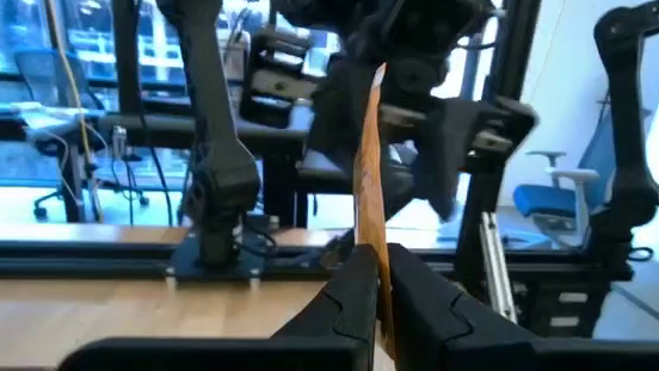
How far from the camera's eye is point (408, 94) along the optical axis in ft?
0.783

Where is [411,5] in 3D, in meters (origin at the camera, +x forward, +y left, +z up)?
(0.217, -0.046, 0.101)

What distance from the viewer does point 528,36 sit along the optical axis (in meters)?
0.453

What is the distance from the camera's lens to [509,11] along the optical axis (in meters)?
0.451

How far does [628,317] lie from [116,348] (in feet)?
7.629

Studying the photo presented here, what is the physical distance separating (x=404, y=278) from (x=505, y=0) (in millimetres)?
482

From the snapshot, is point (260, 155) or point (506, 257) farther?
point (260, 155)

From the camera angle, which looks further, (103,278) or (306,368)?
(103,278)

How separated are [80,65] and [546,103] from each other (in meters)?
3.269

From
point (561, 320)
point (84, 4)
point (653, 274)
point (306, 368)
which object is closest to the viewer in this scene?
point (306, 368)

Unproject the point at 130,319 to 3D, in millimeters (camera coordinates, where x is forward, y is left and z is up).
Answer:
(444, 226, -152)

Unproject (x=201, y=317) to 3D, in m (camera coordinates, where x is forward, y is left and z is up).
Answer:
(0.452, 0.149, -0.155)

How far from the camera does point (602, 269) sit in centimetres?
57.5

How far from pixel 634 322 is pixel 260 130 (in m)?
1.954

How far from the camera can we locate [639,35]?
1.595 feet

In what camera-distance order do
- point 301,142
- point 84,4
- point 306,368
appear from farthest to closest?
point 84,4
point 301,142
point 306,368

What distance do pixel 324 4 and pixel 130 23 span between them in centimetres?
71.1

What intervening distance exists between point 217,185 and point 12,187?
3.202m

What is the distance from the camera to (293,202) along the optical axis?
873 millimetres

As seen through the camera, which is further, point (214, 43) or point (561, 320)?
point (561, 320)

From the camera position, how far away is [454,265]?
56.6cm

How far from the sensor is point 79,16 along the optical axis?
9.149ft

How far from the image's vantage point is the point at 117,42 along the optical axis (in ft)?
2.813
